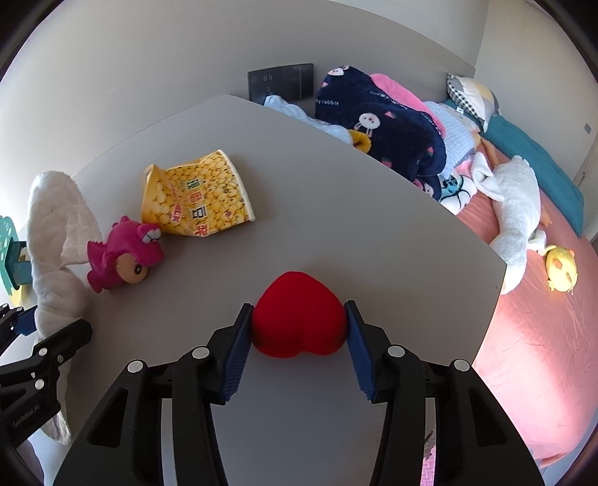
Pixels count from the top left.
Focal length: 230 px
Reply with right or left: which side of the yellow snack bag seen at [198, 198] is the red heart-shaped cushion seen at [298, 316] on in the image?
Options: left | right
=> right
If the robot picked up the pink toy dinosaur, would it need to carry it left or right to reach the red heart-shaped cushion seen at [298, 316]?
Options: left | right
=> right
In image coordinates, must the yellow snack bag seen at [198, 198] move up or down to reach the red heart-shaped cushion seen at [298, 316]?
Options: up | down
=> down
